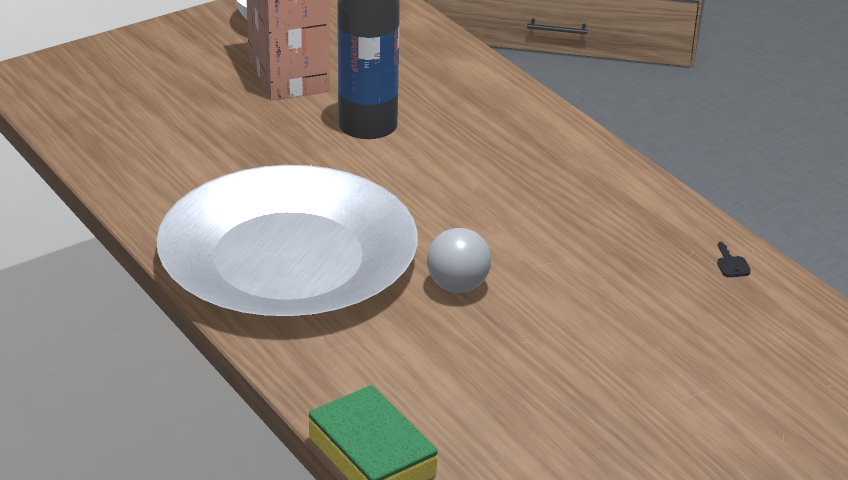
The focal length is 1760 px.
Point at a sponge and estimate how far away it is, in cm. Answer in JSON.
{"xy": [371, 439], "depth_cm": 135.2}
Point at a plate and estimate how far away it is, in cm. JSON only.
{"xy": [287, 240], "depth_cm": 160.3}
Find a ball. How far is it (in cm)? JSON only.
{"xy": [459, 260], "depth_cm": 151.5}
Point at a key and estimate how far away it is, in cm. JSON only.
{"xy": [732, 263], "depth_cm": 159.2}
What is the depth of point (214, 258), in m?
1.578
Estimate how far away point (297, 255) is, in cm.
158.5
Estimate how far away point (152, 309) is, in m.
2.291
